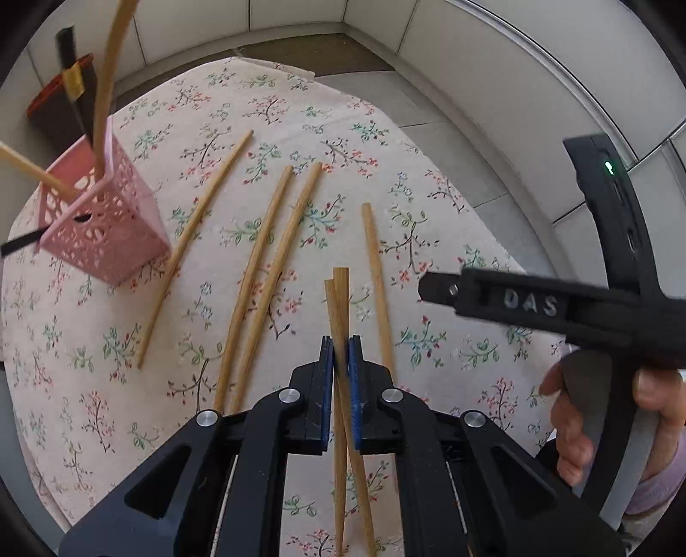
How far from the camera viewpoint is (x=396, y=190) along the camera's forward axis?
0.770 ft

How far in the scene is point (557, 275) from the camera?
1.925ft

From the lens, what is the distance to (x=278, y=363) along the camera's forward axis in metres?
0.175

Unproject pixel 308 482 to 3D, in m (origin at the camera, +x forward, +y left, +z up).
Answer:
(0.151, 0.025, -0.148)

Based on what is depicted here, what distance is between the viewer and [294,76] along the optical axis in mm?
258

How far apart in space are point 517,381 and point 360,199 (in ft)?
0.744

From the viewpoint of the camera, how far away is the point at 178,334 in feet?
0.549

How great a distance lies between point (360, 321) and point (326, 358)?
93mm

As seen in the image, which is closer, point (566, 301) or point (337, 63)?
point (566, 301)

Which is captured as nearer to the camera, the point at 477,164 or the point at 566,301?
the point at 566,301

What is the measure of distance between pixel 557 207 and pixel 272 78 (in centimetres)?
66.9

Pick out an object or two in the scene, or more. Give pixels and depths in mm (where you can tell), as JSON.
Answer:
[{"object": "floral cloth", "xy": [299, 107], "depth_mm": 256}, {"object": "pink perforated utensil holder", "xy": [102, 223]}]

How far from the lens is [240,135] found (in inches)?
9.00

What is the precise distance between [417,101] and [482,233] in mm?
716

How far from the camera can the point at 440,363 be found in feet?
0.638

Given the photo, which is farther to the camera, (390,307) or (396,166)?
(396,166)

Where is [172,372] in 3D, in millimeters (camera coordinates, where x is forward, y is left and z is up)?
(158, 127, -68)

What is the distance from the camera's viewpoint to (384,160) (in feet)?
0.800
